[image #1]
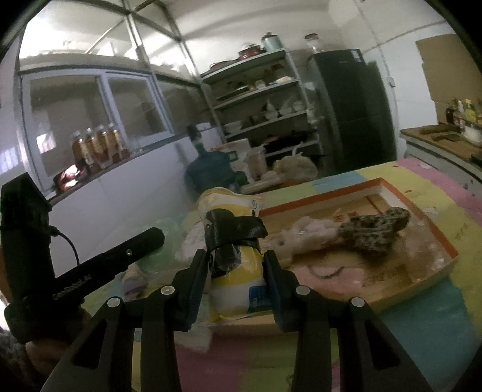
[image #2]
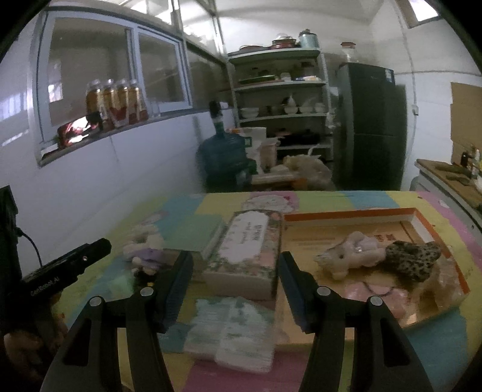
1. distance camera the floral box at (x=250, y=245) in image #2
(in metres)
0.23 meters
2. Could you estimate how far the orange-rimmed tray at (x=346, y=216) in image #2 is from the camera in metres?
0.29 meters
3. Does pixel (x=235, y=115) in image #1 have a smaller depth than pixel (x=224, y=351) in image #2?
no
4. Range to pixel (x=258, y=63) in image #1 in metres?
1.61 meters
